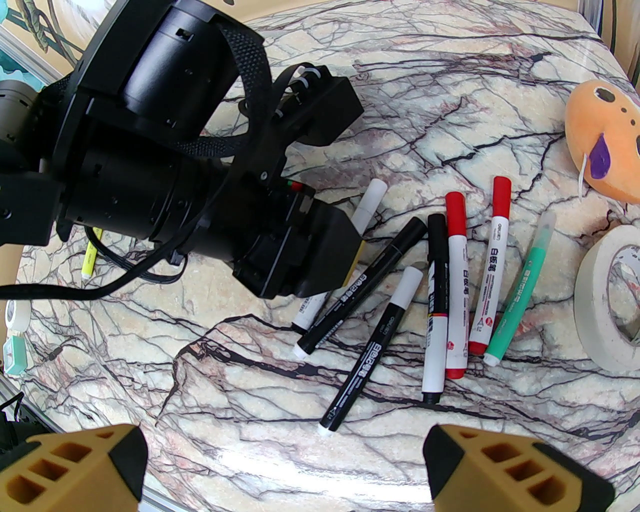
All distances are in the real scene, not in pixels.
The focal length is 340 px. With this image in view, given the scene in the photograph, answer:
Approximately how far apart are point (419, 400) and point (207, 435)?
189mm

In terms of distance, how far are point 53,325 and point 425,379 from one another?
506mm

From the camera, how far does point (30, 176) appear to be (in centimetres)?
9.3

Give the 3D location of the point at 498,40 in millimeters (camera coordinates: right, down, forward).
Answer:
(267, -277, 282)

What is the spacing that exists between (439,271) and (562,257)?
0.118 metres

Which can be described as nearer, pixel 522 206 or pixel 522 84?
pixel 522 206

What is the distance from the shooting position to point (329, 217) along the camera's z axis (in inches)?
7.89

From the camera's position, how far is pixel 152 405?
304mm

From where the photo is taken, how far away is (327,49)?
37.2 cm

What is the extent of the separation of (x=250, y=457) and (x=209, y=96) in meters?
0.270

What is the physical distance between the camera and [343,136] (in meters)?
0.317

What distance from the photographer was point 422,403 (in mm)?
218

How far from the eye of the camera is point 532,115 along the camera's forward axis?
24.4cm

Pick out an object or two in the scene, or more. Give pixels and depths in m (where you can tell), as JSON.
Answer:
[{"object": "marble table", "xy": [299, 465], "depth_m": 0.235}, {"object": "green pen", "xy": [545, 229], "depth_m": 0.207}, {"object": "orange fish plush", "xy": [604, 140]}, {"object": "cream tape roll", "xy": [607, 300]}, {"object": "yellow highlighter", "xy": [90, 255]}]

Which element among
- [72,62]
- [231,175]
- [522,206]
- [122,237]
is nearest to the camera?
[231,175]

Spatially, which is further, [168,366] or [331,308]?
[168,366]

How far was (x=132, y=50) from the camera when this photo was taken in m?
0.101

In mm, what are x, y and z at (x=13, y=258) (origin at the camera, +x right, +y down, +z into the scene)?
(-639, -2, 572)
